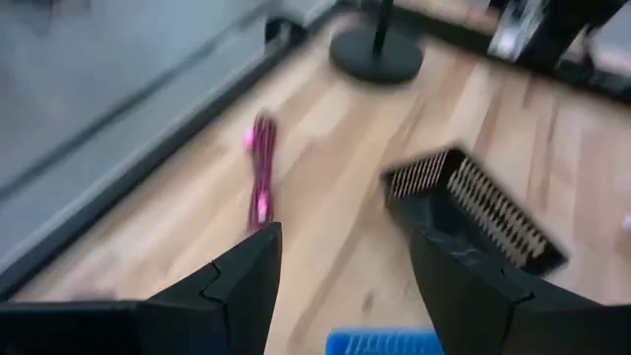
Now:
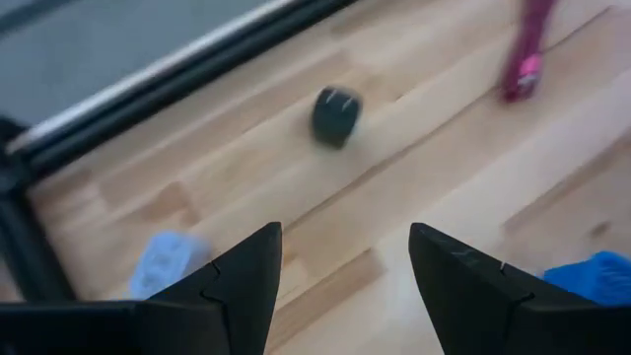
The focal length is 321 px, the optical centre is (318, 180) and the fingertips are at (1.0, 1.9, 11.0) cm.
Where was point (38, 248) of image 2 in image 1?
out of view
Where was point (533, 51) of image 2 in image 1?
[262, 189]
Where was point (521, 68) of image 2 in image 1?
[258, 204]
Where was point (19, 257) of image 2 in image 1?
out of view
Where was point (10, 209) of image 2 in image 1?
out of view
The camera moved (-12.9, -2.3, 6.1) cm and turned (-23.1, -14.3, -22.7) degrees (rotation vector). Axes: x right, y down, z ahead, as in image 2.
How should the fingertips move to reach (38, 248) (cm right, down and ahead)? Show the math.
Match in image 1: out of view, so can't triangulate
Estimated depth ≈ 22.7 cm
Right of the camera ≈ -20.1 cm
Down from the camera ≈ 4.9 cm
Offset = (right, down, depth) - fingertips = (-20.1, 4.9, 22.7) - (1.0, 1.9, 11.0) = (-21.1, 3.0, 11.7) cm
Between the fingers? no
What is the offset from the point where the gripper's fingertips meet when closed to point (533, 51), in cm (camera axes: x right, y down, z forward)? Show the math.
Match in image 1: (262, 189)
Lens distortion: small
With the camera's turn undone = (262, 189) rotated by (23.1, 14.3, 22.7) degrees = (369, 49)
Disparity in x = 369 - 533 = -164 px
Pixels from centre = 369 - 318 = 51 px
Depth = (focal length * move right - pixels from centre * move ahead) / disparity = (321 * (-12.9) - 51 * 6.1) / (-164) = (-4140.9 - 311.1) / (-164) = -4452 / (-164) = 27.1 cm
Right of the camera ≈ 18.5 cm
Down from the camera ≈ -11.1 cm
Offset = (right, down, depth) - fingertips = (18.5, -11.1, 27.1) - (1.0, 1.9, 11.0) = (17.5, -13.0, 16.1) cm
Between the fingers? no
